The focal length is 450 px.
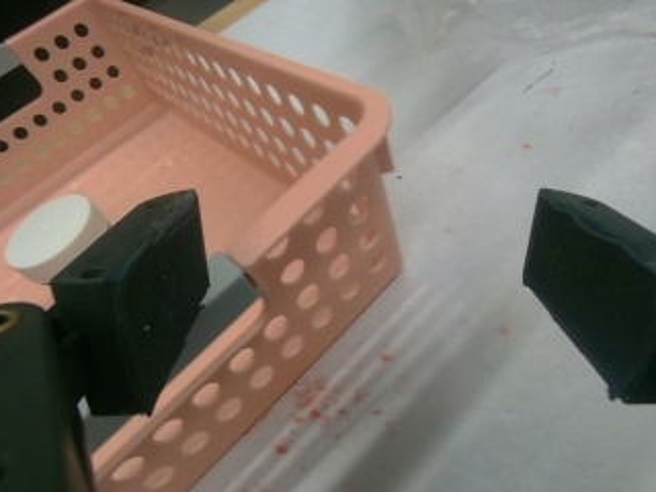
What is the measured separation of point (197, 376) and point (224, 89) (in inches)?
5.69

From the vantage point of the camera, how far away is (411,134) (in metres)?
0.24

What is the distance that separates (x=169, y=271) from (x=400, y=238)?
133mm

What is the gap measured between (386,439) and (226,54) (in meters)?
0.16

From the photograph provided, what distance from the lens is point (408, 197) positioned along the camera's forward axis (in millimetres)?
216

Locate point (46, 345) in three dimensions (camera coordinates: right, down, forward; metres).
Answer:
(-0.041, 0.014, 0.066)

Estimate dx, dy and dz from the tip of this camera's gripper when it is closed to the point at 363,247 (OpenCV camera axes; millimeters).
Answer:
(4, 5, 53)

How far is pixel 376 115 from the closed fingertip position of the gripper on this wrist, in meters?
0.04

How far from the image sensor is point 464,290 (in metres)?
0.18

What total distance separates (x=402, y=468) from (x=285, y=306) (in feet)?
0.22

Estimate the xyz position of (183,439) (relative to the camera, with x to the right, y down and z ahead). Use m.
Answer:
(-0.046, 0.062, 0.145)

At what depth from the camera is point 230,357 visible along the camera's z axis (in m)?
0.14

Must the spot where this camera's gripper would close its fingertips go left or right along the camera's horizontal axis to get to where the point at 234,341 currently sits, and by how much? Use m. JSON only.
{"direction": "left", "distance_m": 0.037}

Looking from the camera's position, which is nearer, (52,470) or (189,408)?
(52,470)

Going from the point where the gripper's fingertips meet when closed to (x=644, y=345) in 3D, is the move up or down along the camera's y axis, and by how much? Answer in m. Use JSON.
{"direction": "down", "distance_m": 0.021}

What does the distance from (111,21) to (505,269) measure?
290 millimetres

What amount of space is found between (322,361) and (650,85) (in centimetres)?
20.6

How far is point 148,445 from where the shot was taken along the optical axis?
5.27 inches

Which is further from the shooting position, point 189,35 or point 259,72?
point 189,35

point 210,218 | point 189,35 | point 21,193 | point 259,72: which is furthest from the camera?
point 21,193

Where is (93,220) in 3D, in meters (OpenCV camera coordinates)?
(-0.099, -0.011, 0.192)

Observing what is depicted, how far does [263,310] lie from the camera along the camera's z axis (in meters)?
0.14

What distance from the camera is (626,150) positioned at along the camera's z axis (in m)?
0.19

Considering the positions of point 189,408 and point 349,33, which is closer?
point 189,408

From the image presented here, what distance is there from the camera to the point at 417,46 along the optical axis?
292mm

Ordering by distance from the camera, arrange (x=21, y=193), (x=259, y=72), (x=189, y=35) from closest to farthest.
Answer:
(x=259, y=72), (x=189, y=35), (x=21, y=193)

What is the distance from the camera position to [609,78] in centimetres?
22.1
